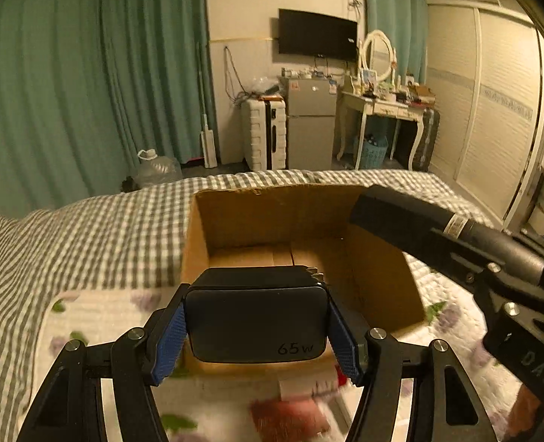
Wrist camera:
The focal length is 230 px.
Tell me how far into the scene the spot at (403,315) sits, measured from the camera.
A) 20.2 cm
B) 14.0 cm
A)
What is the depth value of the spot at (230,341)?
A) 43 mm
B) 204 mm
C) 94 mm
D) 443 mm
C)
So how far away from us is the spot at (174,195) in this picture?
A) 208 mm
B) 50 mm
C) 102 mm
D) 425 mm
D)
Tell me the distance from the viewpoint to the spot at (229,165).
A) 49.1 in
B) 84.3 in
B)
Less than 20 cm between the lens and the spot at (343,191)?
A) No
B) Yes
A)
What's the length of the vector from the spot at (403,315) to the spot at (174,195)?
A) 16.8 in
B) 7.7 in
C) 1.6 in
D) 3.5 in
A)
